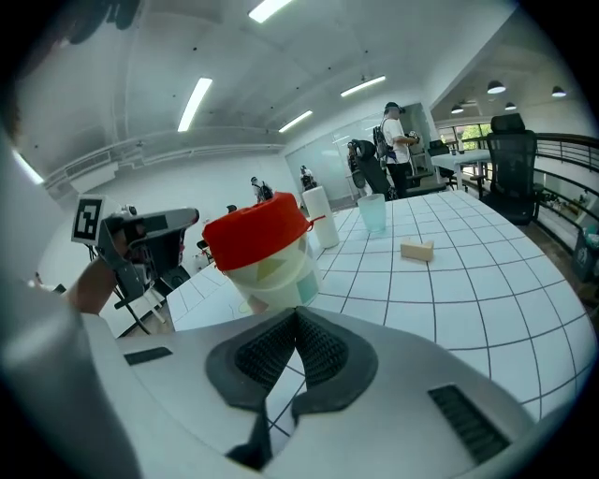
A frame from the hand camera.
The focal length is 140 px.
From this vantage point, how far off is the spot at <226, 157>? About 374.7 centimetres
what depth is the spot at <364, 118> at About 344.3 centimetres
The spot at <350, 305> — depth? About 20.9 centimetres
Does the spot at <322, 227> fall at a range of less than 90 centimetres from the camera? Yes
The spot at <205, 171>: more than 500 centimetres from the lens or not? No
